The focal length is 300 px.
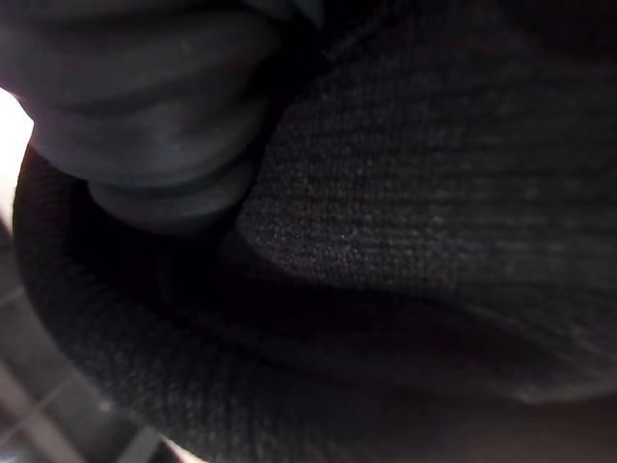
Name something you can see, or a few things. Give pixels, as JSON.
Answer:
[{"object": "dark knit", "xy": [405, 192]}]

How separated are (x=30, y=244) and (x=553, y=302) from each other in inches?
4.59

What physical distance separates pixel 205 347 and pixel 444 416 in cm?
5.7

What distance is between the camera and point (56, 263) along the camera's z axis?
0.217 feet

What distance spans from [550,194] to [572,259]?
14mm

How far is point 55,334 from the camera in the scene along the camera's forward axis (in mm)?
63

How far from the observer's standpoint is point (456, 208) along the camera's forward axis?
7.0 centimetres

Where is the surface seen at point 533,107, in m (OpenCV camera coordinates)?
(0.049, -0.029, 0.063)

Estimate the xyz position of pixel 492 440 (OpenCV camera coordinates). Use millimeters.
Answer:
(43, 42, 66)

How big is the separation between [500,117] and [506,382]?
61 mm

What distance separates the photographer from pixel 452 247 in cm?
7.2

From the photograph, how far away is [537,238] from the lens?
0.06 meters

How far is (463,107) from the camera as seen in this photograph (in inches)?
2.77

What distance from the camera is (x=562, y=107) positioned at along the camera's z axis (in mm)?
60

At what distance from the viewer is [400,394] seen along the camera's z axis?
0.07m
